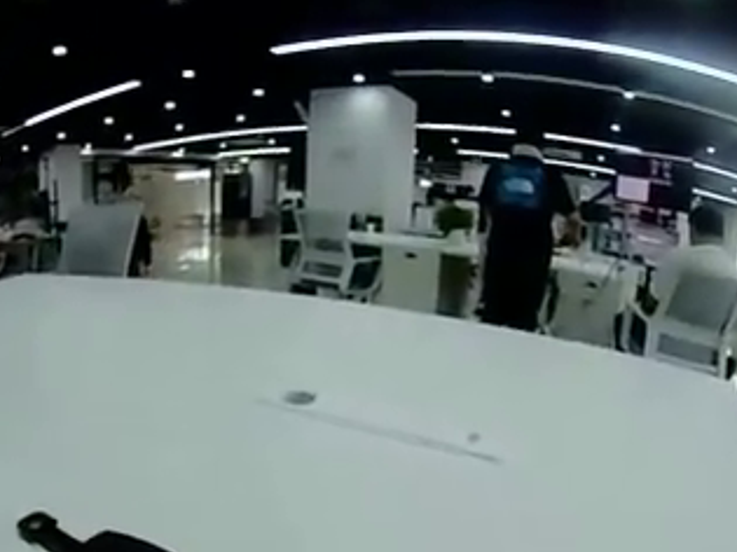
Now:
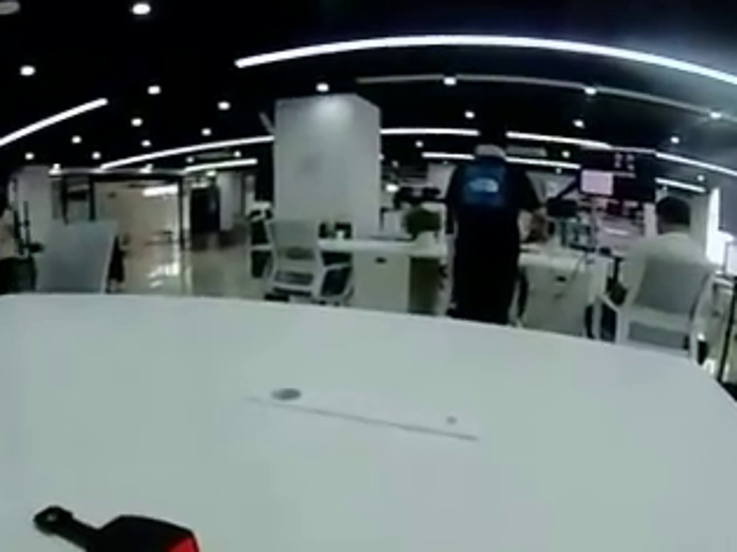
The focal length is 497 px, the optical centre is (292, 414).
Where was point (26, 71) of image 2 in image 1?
[58, 51]
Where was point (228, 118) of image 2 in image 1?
[262, 105]
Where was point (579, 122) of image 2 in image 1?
[615, 127]
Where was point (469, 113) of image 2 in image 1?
[505, 111]
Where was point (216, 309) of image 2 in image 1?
[239, 301]
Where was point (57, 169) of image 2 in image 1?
[88, 150]
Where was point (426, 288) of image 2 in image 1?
[456, 287]
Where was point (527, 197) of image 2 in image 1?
[562, 200]
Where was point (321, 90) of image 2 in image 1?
[357, 81]
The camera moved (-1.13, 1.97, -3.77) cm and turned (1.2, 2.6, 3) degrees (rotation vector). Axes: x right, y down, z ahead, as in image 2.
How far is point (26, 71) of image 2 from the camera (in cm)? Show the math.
Match in image 1: (58, 51)
Lens distortion: too large to triangulate
Depth ≈ 391.2 cm
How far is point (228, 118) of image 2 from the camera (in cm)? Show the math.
Match in image 1: (262, 105)
Lens distortion: too large to triangulate
Depth ≈ 587.8 cm
